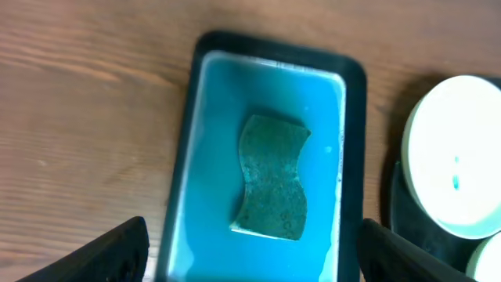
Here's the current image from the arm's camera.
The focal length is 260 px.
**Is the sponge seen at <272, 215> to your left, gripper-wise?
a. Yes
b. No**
b

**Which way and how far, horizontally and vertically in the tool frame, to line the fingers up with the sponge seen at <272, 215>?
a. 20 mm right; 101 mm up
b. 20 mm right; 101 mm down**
b

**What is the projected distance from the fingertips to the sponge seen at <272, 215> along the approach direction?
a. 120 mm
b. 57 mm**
a

